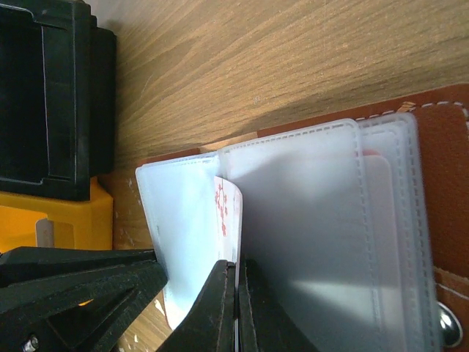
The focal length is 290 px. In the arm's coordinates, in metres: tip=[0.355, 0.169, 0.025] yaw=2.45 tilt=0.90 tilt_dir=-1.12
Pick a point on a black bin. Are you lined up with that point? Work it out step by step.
Black bin: pixel (57, 59)
Going straight down, the gripper lands at: (262, 265)
Offset right in the image ≈ -0.127 m
Offset up in the image ≈ 0.092 m
Image right, in the arm's axes = (cos(yaw), sin(yaw)) = (cos(2.45), sin(2.45)) = (-0.770, 0.638)
Image up, in the arm's axes = (-sin(yaw), cos(yaw)) = (-0.638, -0.770)
Move = offset right × image right + offset up × image up = -0.127 × (-0.770, 0.638) + 0.092 × (-0.638, -0.770) = (0.039, -0.152) m
New position = tip + move = (0.355, 0.169) + (0.039, -0.152) = (0.394, 0.017) m
Length of the move = √(0.039² + (-0.152)²) = 0.157 m
Lined up (within 0.02 m)? 0.157 ≥ 0.02, so no
